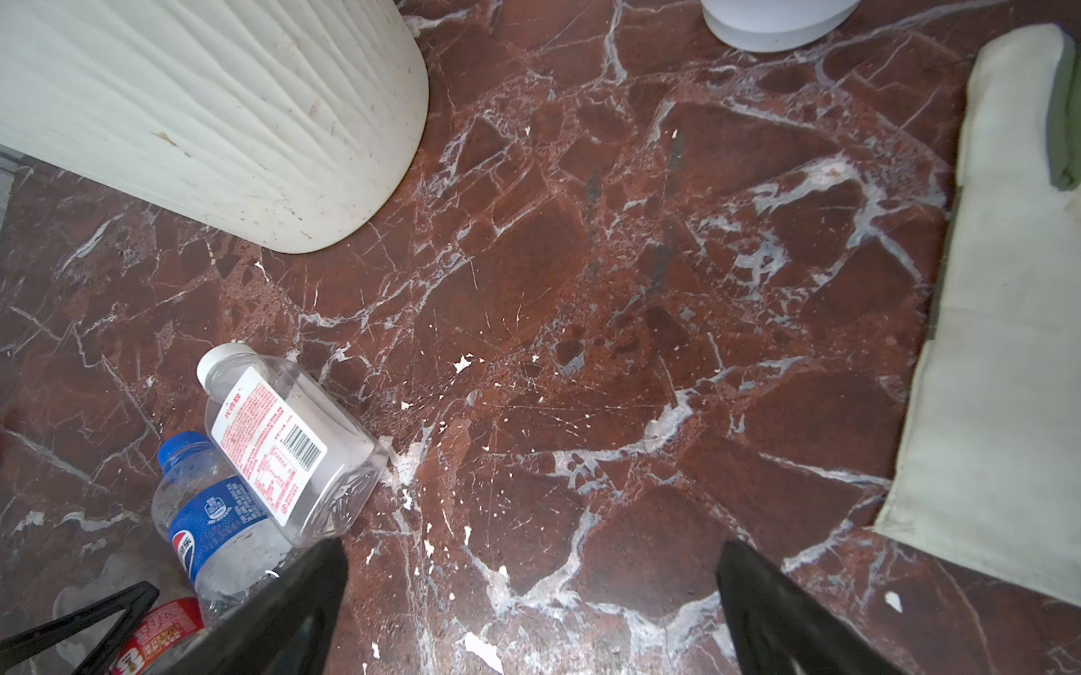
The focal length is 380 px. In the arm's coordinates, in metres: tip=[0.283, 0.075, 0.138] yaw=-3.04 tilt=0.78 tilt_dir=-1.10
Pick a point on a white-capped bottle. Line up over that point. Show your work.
White-capped bottle: pixel (309, 460)
Where the gripper would land: (601, 492)
Offset right in the picture ≈ -0.161 m
Offset up in the picture ≈ 0.017 m
Picture right, in the arm's axes = (cos(yaw), sin(yaw)) = (cos(-3.04), sin(-3.04)) = (-0.995, -0.101)
Picture up, in the arm's axes = (-sin(yaw), cos(yaw)) = (0.101, -0.995)
Move = offset right × picture right + offset up × picture up = -0.161 × (-0.995, -0.101) + 0.017 × (0.101, -0.995) = (0.162, -0.001) m
Goal = tip + move = (0.283, 0.075) + (0.162, -0.001) = (0.445, 0.074) m
Distance to move = √(0.162² + (-0.001)²) = 0.162 m
Lined up before moving (within 0.02 m)? 0.162 ≥ 0.02, so no
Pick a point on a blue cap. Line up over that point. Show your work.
Blue cap: pixel (186, 439)
Where the gripper would land: (601, 492)
Offset right in the picture ≈ -0.294 m
Offset up in the picture ≈ 0.030 m
Picture right, in the arm's axes = (cos(yaw), sin(yaw)) = (cos(-3.04), sin(-3.04)) = (-0.995, -0.101)
Picture up, in the arm's axes = (-sin(yaw), cos(yaw)) = (0.101, -0.995)
Move = offset right × picture right + offset up × picture up = -0.294 × (-0.995, -0.101) + 0.030 × (0.101, -0.995) = (0.296, 0.000) m
Goal = tip + move = (0.283, 0.075) + (0.296, 0.000) = (0.579, 0.075) m
Distance to move = √(0.296² + 0.000²) = 0.296 m
Lined up before moving (within 0.02 m)? 0.296 ≥ 0.02, so no
